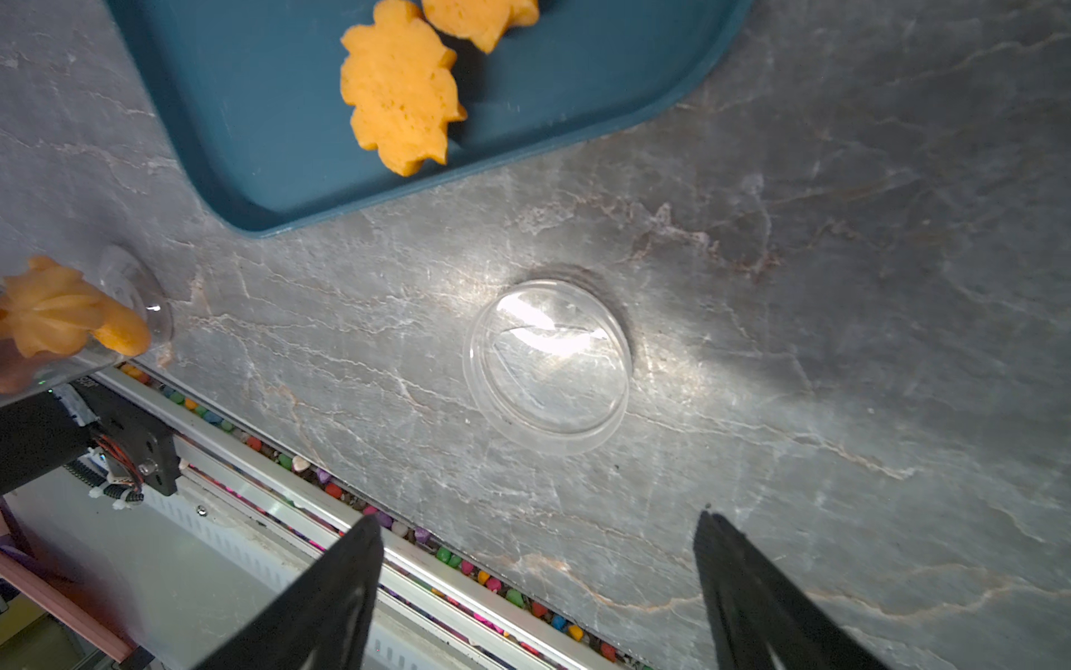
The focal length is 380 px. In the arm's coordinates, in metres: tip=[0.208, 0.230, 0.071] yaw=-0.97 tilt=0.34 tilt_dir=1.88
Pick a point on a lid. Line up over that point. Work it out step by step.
Lid: pixel (548, 359)
Going straight down, the gripper lands at: (590, 404)
Gap right in the image ≈ -0.018 m
Gap up in the image ≈ 0.017 m
Image right, in the arm's axes = (cos(yaw), sin(yaw)) = (cos(-0.97), sin(-0.97)) = (0.565, -0.825)
Image up, in the arm's axes = (-sin(yaw), cos(yaw)) = (0.825, 0.565)
Move = gap right * image right + gap up * image up = -0.018 * (0.565, -0.825) + 0.017 * (0.825, 0.565) = (0.004, 0.024) m
Target = tip + move = (0.208, 0.230) + (0.004, 0.024) = (0.212, 0.254) m
Length of the move = sqrt(0.004^2 + 0.024^2) = 0.024 m
Already lined up (within 0.02 m)? 0.024 >= 0.02, so no
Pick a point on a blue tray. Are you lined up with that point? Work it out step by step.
Blue tray: pixel (240, 66)
Going straight down, the gripper lands at: (590, 404)
Gap right in the image ≈ -0.145 m
Gap up in the image ≈ 0.116 m
Image right, in the arm's axes = (cos(yaw), sin(yaw)) = (cos(-0.97), sin(-0.97)) = (0.565, -0.825)
Image up, in the arm's axes = (-sin(yaw), cos(yaw)) = (0.825, 0.565)
Move = gap right * image right + gap up * image up = -0.145 * (0.565, -0.825) + 0.116 * (0.825, 0.565) = (0.014, 0.185) m
Target = tip + move = (0.208, 0.230) + (0.014, 0.185) = (0.222, 0.415) m
Length of the move = sqrt(0.014^2 + 0.185^2) = 0.186 m
Lined up (within 0.02 m)? 0.186 >= 0.02, so no
